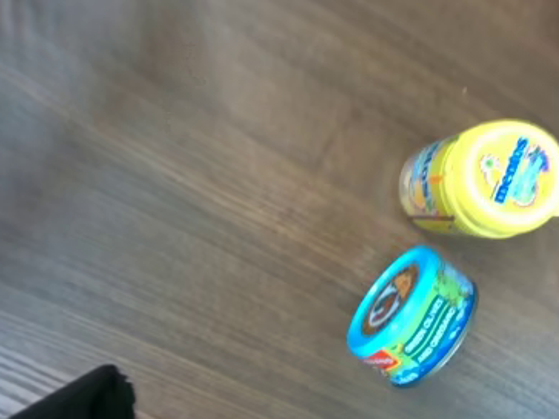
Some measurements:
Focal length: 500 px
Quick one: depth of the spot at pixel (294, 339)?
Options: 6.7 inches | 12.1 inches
12.1 inches
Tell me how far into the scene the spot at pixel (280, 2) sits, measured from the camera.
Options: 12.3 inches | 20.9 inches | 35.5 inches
12.3 inches
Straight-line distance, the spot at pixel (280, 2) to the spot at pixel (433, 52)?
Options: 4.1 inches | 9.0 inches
4.1 inches
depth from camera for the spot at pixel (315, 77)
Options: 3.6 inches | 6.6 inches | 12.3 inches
12.3 inches
